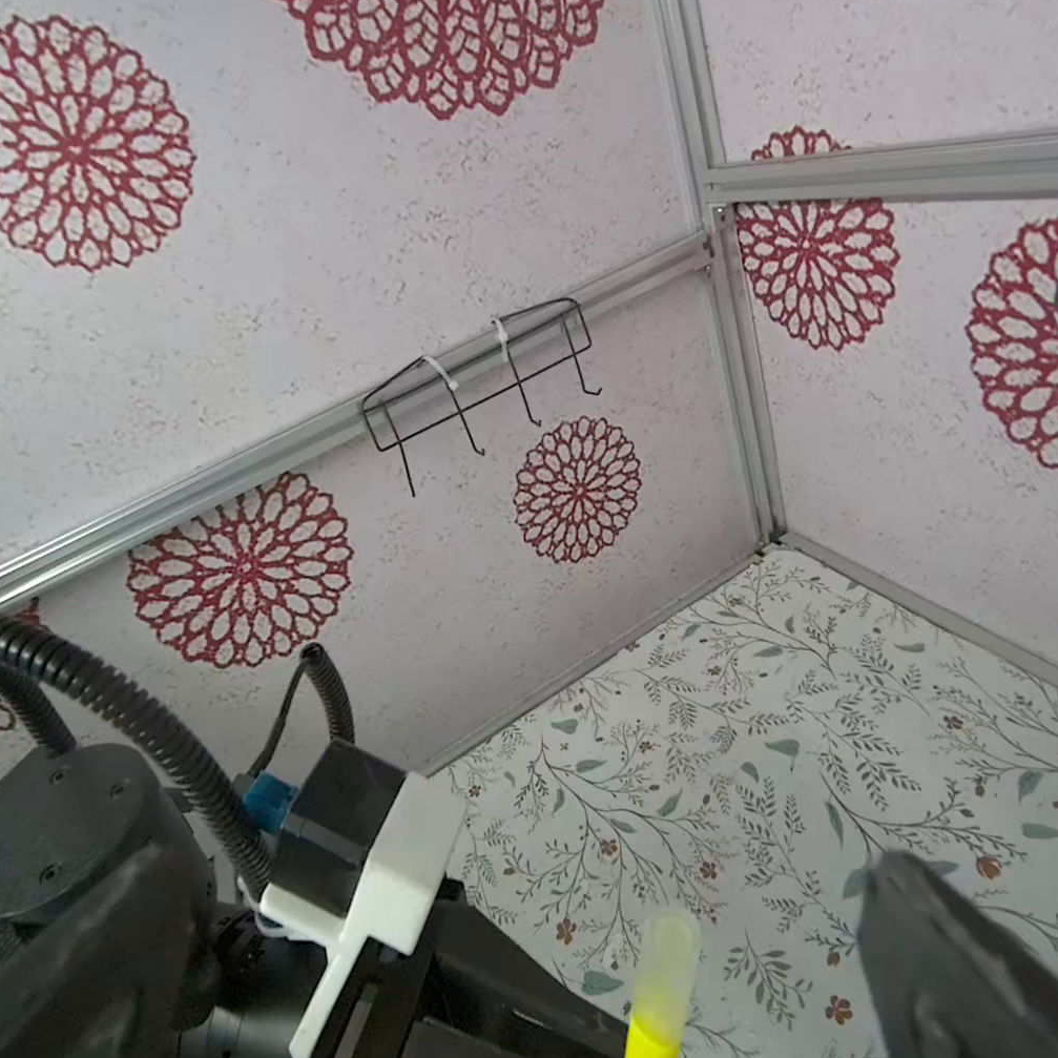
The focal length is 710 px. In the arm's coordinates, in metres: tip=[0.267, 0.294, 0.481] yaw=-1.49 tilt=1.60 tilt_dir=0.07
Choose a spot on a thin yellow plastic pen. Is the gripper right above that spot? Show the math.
Thin yellow plastic pen: at (671, 947)
Where the gripper would land: below the image
Gap right in the image: about 0.006 m
Gap up in the image: about 0.063 m
Image right, in the arm's axes = (cos(yaw), sin(yaw)) = (cos(-1.49), sin(-1.49)) = (0.081, -0.997)
Image up, in the arm's axes = (-sin(yaw), cos(yaw)) = (0.997, 0.081)
Move = gap right * image right + gap up * image up = 0.006 * (0.081, -0.997) + 0.063 * (0.997, 0.081) = (0.063, -0.001) m
New position = tip + move = (0.267, 0.294) + (0.063, -0.001) = (0.330, 0.293) m
Distance to move = sqrt(0.063^2 + (-0.001)^2) = 0.063 m
Lined up (within 0.02 m)? 0.063 >= 0.02, so no
